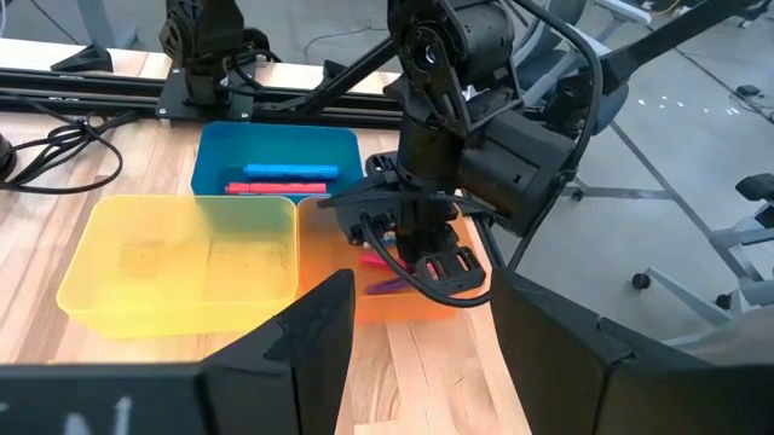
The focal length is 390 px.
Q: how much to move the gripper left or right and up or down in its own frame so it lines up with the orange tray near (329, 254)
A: left 82 mm, down 138 mm
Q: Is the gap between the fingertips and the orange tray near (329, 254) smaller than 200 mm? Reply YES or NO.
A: NO
